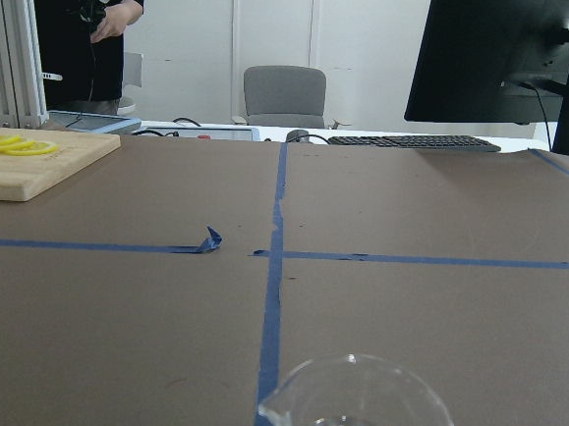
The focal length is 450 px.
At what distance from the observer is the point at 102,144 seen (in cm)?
59.1

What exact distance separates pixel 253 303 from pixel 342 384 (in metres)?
0.085

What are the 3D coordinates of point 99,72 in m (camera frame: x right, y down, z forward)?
(-0.647, -0.494, 1.592)

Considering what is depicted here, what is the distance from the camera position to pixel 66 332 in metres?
0.255

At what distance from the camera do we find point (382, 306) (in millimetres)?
294

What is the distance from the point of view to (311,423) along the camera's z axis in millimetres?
202

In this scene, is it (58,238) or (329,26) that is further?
(329,26)

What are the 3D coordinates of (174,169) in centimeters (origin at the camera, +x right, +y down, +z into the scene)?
(-13.5, -5.4, 55.9)

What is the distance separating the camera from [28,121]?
0.683m

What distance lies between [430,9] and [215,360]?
0.666 metres

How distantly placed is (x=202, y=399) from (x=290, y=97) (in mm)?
2275

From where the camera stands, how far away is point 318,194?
0.496 meters

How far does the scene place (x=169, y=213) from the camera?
0.426 m

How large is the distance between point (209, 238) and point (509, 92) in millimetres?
686

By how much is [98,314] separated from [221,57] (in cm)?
240.3

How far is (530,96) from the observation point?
0.832 m

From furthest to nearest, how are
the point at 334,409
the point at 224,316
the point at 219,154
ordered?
the point at 219,154 > the point at 224,316 > the point at 334,409

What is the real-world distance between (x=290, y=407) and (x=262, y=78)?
225.1 cm

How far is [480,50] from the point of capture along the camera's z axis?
2.465 feet

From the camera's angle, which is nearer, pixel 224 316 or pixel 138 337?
pixel 138 337

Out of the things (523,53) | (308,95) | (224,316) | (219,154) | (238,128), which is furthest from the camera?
(308,95)

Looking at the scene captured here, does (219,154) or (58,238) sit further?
(219,154)

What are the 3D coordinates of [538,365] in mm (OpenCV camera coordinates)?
(138, 83, 246)
